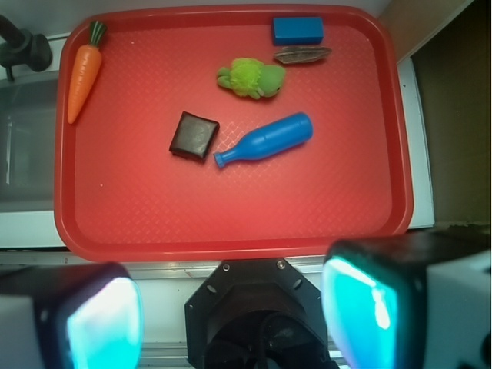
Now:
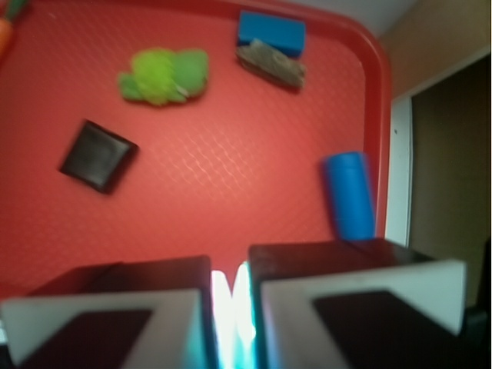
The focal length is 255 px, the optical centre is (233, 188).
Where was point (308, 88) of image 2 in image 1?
[332, 64]
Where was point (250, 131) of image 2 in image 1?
[296, 103]
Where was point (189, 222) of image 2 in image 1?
[263, 175]
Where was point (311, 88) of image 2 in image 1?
[334, 64]
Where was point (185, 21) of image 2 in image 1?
[233, 32]
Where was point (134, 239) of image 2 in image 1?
[226, 193]
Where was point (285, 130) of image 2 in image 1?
[321, 98]
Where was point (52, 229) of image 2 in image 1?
[166, 195]
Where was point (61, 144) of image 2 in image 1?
[161, 134]
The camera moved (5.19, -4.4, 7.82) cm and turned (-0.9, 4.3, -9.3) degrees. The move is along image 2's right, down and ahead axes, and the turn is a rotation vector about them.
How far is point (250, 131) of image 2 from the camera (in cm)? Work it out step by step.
In image 1: (296, 103)
Lens distortion: small
Corrected for the turn = (296, 103) rotated by (0.9, -4.3, 9.3) degrees = (289, 110)
Shift in x = 289 − 250 = 39 px
Pixels from centre = 289 − 233 = 56 px
Depth = (focal length × move right − pixels from centre × move ahead) ÷ shift = (255 × 5.19 − 56 × 7.82) ÷ 39 = (1323.45 − 437.92) ÷ 39 = 885.53 ÷ 39 = 22.7 cm
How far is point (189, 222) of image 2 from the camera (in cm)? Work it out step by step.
In image 1: (263, 175)
Lens distortion: small
Corrected for the turn = (263, 175) rotated by (0.9, -4.3, 9.3) degrees = (246, 175)
Shift in x = 246 − 189 = 57 px
Pixels from centre = 246 − 233 = 13 px
Depth = (focal length × move right − pixels from centre × move ahead) ÷ shift = (255 × 5.19 − 13 × 7.82) ÷ 57 = (1323.45 − 101.66) ÷ 57 = 1221.79 ÷ 57 = 21.4 cm
